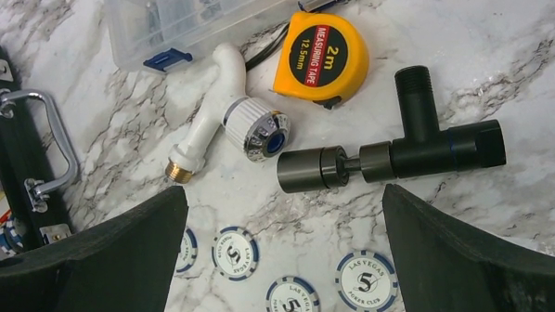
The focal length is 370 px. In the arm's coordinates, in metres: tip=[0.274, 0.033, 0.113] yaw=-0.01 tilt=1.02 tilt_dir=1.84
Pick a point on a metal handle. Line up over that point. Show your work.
Metal handle: pixel (38, 188)
Going straight down, the gripper lands at: (353, 187)
Gap right in the image ≈ -0.281 m
Gap up in the image ≈ 0.000 m
Image right, in the arm's axes = (cos(yaw), sin(yaw)) = (cos(-0.01), sin(-0.01)) = (1.000, -0.010)
Image up, in the arm's axes = (-sin(yaw), cos(yaw)) = (0.010, 1.000)
Move = gap right × image right + gap up × image up = -0.281 × (1.000, -0.010) + 0.000 × (0.010, 1.000) = (-0.281, 0.003) m
Target = tip + move = (0.274, 0.033) + (-0.281, 0.003) = (-0.007, 0.036) m
Length of the move = √((-0.281)² + 0.003²) = 0.281 m
Lined up already (within 0.02 m)? 0.281 ≥ 0.02, so no
